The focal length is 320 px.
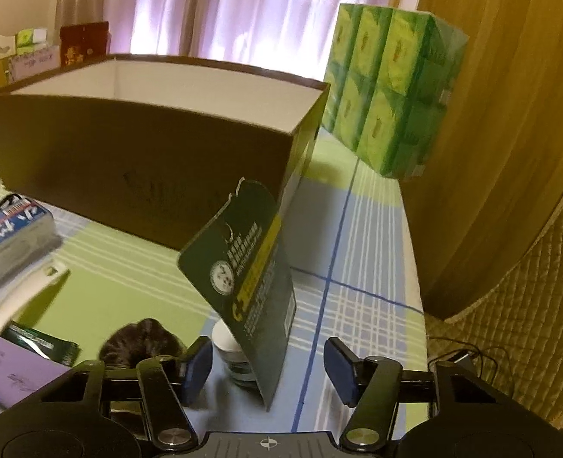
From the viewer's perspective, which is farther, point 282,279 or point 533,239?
point 533,239

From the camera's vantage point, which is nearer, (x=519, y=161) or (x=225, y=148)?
(x=225, y=148)

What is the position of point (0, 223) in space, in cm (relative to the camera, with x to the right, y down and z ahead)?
(-23.2, -1.3, 19.1)

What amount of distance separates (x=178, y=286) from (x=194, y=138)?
0.106 metres

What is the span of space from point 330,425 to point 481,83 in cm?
65.6

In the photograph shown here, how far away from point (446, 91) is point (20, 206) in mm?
540

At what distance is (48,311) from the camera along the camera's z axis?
0.176 meters

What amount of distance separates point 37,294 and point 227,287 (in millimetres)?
168

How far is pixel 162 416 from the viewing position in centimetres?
5.8

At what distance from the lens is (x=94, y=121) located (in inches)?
7.93

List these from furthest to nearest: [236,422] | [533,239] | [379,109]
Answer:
1. [533,239]
2. [379,109]
3. [236,422]

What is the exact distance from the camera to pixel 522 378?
0.435 metres

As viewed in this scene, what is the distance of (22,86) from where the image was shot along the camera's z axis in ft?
0.851

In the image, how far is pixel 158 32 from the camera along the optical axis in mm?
1287

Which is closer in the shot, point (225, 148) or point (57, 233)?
point (225, 148)

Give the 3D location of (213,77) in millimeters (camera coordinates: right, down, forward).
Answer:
(-91, -211, 401)

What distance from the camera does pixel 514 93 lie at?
0.491 metres

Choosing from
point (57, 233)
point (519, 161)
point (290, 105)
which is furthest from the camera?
point (519, 161)

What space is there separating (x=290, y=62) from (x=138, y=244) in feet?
4.399

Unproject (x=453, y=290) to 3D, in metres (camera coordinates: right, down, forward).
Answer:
(0.477, 0.158, 0.785)

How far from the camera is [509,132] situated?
1.771 feet

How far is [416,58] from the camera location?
0.366 m

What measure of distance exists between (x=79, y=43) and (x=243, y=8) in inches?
40.93
